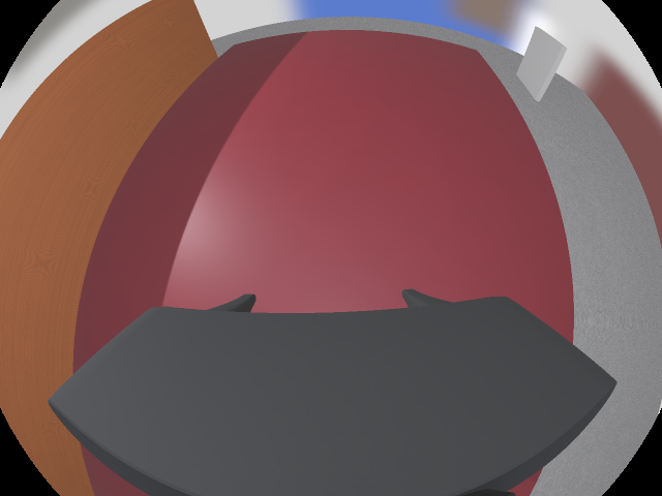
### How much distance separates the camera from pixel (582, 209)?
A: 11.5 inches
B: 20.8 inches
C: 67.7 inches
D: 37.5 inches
D

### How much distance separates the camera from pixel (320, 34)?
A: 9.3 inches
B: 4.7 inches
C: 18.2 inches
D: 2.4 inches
C

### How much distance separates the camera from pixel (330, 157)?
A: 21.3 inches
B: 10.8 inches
B

